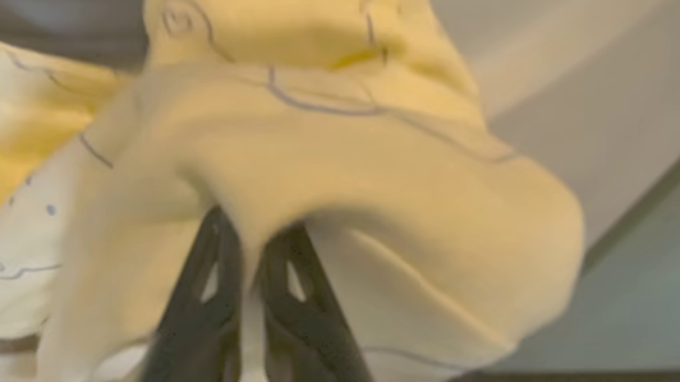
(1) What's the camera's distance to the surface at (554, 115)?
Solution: 27.1 cm.
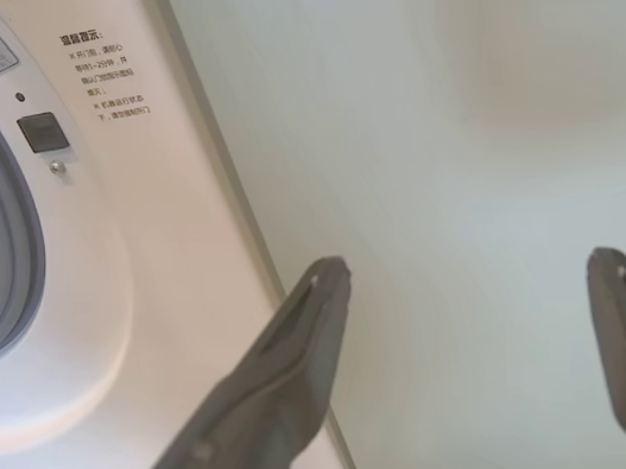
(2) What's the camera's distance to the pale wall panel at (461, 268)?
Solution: 35.3 cm.
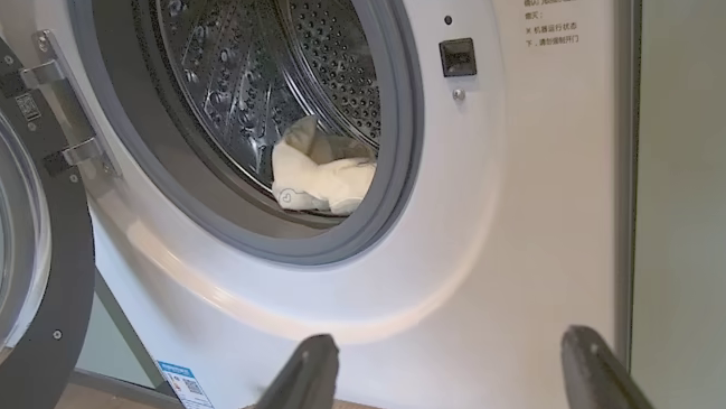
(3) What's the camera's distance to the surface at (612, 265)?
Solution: 33.8 cm.
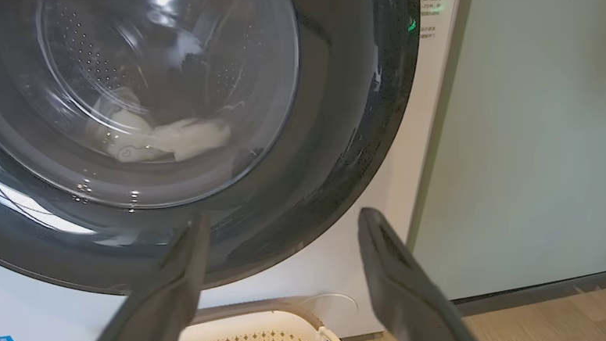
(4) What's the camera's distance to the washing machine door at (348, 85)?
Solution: 33.4 cm.
